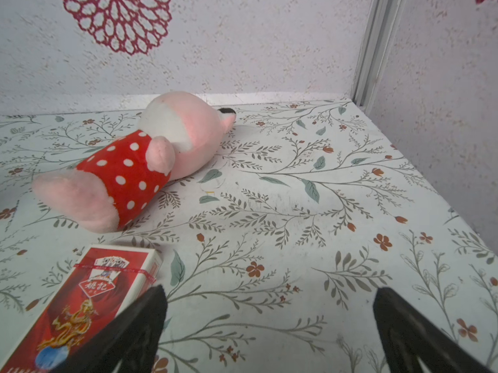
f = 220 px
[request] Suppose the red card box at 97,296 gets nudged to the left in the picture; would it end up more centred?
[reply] no
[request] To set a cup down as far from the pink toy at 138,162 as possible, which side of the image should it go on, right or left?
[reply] right
